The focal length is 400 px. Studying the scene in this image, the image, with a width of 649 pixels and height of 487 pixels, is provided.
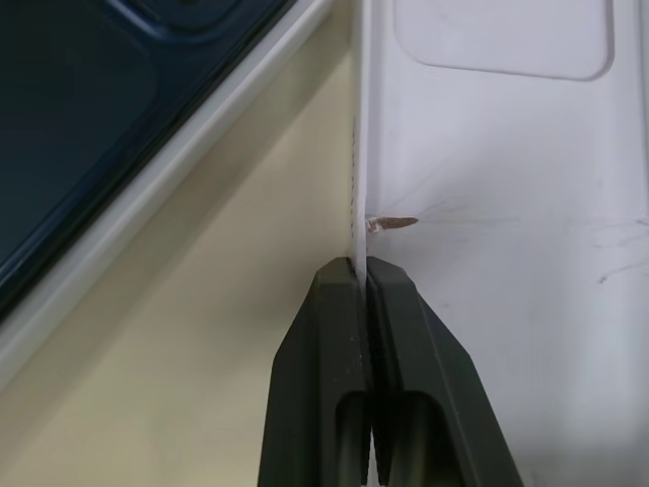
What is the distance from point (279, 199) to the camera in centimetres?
10.9

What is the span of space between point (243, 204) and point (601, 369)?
10.4cm

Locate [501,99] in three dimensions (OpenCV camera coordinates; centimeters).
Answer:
(5.0, -3.9, 10.8)

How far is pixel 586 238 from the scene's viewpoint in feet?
0.356

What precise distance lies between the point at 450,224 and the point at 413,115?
1.18 inches

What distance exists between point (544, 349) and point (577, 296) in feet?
0.057

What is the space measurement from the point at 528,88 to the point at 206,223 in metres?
0.096

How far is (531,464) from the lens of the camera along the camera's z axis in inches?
3.92

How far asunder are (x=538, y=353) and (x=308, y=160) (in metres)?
0.079

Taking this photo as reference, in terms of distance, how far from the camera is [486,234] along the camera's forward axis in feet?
0.342

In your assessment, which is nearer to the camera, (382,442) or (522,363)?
(382,442)

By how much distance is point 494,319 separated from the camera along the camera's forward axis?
10.3 centimetres

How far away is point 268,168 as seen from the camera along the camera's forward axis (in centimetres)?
10.9

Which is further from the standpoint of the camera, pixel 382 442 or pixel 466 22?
pixel 466 22

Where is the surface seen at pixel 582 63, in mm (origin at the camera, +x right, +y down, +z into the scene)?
(76, -51, 113)

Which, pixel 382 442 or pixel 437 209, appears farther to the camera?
pixel 437 209

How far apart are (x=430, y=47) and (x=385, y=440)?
9.6 cm

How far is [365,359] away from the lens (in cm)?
6.3

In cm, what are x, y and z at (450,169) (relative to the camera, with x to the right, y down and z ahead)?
(3.4, -1.9, 10.4)

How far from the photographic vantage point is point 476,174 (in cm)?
10.5

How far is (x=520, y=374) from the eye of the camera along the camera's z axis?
102 millimetres
